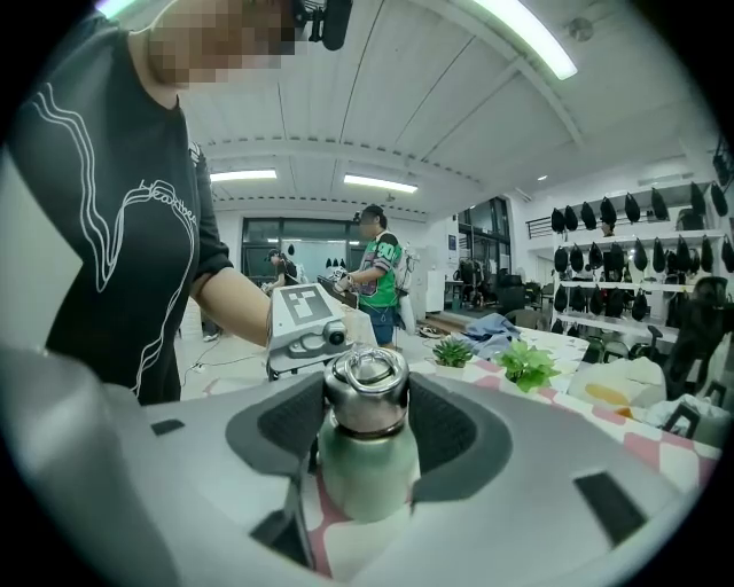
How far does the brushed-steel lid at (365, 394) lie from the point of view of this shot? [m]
0.09 m.
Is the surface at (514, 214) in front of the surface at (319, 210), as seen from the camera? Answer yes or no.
No.
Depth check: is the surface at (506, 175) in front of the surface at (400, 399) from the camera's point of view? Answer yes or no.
No.
